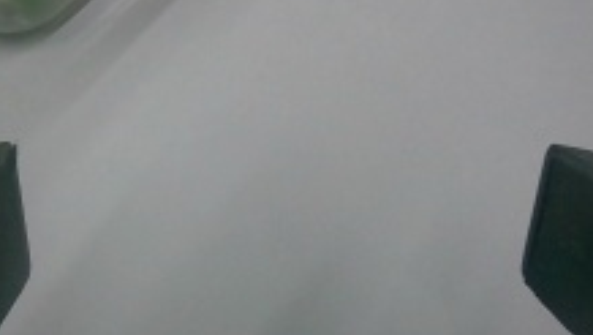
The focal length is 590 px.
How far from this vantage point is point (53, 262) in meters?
0.154

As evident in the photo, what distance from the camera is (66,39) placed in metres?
0.211

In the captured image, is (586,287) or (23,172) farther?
(23,172)

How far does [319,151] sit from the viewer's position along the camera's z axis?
172 mm

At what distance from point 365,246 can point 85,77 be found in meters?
0.113

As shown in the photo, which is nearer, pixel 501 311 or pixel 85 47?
pixel 501 311

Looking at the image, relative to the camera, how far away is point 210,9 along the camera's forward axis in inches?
8.45

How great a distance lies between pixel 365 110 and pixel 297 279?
0.194ft

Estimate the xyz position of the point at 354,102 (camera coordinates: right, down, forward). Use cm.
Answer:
(1.7, -2.0, 18.3)

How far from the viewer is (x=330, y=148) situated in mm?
172

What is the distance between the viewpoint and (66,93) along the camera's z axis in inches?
7.63

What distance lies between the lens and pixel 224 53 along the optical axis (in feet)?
0.656

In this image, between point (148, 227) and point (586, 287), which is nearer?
point (586, 287)

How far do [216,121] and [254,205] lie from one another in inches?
1.34

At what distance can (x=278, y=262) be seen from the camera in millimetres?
151

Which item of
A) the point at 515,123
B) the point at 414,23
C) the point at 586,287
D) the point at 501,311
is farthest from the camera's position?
the point at 414,23

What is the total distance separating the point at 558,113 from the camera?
0.176m

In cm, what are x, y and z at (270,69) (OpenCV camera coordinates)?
(-0.9, -3.2, 19.4)

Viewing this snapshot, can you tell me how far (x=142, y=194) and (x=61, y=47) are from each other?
0.078m

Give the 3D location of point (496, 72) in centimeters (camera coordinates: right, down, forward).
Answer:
(6.0, -2.9, 18.6)

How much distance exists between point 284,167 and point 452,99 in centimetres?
5.5

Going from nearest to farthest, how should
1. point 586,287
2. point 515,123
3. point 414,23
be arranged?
point 586,287
point 515,123
point 414,23

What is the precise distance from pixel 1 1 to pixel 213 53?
0.244 ft
